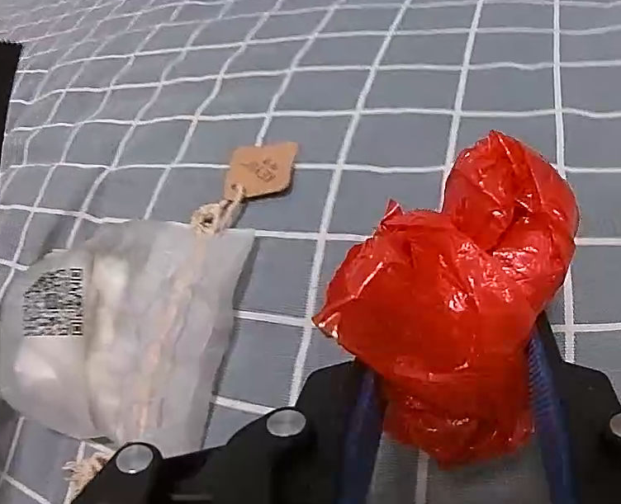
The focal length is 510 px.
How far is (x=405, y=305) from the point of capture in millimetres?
95

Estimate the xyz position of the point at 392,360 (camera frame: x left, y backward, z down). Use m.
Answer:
(-0.015, -0.096, 0.021)

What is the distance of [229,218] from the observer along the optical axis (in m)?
0.232

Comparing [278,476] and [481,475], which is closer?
[278,476]

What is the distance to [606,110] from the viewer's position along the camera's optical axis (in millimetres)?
209

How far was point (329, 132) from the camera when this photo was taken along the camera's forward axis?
0.249 metres

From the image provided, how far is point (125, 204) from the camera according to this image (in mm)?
267

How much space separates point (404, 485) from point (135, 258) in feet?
0.471

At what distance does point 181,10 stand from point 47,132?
0.494 feet

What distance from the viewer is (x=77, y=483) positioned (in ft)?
0.616

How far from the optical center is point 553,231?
99 millimetres

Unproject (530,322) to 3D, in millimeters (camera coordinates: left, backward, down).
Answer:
(-43, -93, 15)

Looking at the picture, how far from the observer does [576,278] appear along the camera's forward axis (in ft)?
0.569

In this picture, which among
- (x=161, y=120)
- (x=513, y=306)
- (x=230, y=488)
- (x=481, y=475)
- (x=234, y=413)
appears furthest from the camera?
(x=161, y=120)

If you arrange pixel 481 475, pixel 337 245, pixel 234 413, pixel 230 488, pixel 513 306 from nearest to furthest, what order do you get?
pixel 230 488, pixel 513 306, pixel 481 475, pixel 234 413, pixel 337 245

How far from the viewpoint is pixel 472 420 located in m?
0.100

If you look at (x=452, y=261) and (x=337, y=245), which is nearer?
(x=452, y=261)

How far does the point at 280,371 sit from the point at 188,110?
0.582ft

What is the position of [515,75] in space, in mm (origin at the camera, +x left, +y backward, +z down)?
(-104, -238, -93)

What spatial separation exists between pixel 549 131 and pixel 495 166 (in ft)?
0.421

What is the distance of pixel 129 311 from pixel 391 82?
17.4 centimetres

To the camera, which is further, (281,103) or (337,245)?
(281,103)

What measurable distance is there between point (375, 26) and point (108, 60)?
0.221 m
